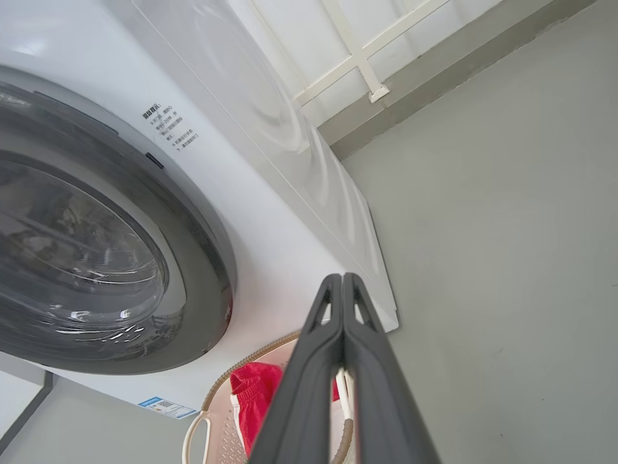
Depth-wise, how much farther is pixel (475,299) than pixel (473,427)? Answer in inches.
4.3
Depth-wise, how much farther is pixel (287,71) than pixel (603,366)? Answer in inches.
29.3
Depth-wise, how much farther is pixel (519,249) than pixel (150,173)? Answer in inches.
7.7
